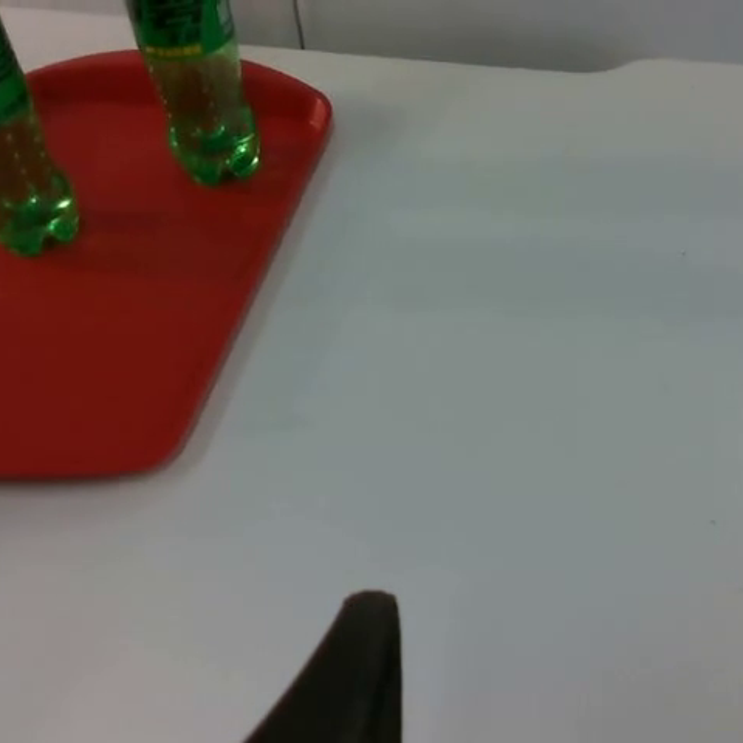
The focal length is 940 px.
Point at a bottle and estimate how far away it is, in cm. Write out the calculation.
Position in the image: (184, 37)
Edges: (160, 94), (241, 77)
Size in the image = √((241 − 160)² + (94 − 77)²) = 83 px
Real size ≈ 5.2 cm
Depth = focal length × real size ÷ size in the image = 940 × 5.2 ÷ 83 = 58.9 cm
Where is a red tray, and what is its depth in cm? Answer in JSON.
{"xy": [89, 347], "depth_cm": 55.3}
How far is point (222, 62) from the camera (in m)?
0.59
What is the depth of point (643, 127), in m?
0.68
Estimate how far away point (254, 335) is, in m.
0.56
